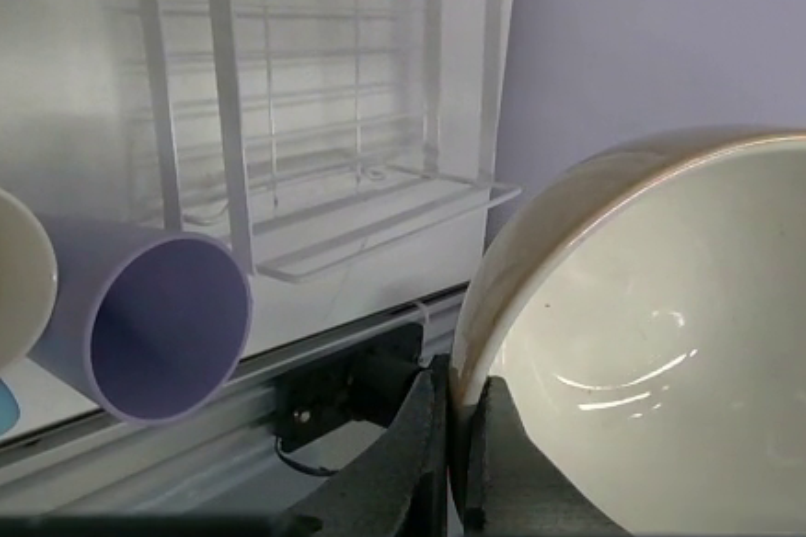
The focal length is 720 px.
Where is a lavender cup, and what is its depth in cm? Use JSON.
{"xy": [151, 322], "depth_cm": 35.9}
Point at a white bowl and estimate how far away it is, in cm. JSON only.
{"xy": [727, 319], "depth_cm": 19.0}
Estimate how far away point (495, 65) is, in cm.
77.8
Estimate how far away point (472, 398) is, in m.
0.122
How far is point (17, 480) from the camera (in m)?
0.400
